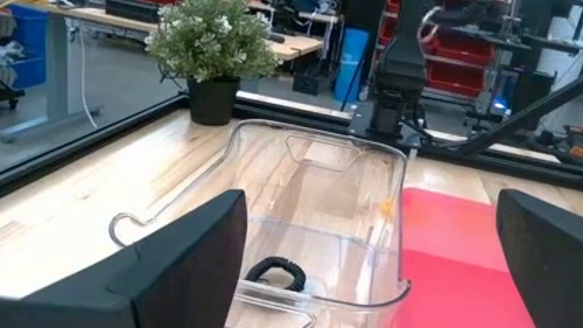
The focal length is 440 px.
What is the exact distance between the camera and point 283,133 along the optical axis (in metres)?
0.77

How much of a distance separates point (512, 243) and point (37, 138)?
319.3 centimetres

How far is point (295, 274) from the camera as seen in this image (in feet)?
1.28

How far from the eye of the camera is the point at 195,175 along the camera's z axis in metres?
0.57

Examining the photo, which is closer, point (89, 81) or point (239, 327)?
point (239, 327)

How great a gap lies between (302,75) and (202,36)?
2.98 meters

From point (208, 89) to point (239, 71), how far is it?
0.207ft

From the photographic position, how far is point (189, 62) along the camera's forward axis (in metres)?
0.67

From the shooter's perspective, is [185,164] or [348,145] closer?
[185,164]

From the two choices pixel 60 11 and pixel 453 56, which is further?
pixel 453 56

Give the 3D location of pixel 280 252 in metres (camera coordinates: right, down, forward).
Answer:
(-0.009, 0.085, 0.440)

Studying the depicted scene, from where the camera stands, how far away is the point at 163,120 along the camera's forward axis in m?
0.74

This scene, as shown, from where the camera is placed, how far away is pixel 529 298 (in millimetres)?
90

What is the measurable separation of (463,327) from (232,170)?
349 millimetres

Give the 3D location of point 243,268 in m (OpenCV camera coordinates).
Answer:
(-0.042, 0.093, 0.409)

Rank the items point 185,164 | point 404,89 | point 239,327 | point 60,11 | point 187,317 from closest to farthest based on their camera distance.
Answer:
point 187,317 < point 239,327 < point 185,164 < point 404,89 < point 60,11

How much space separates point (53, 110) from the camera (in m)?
2.89

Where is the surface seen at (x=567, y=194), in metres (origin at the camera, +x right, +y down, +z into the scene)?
(0.452, 0.051, 0.685)

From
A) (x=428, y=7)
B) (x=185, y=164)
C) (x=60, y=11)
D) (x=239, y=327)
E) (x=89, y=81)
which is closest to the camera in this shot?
(x=239, y=327)

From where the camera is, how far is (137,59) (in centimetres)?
451.2

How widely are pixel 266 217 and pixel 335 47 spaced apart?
3.39m

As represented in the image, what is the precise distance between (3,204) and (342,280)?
1.100 ft

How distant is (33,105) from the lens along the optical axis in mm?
3317
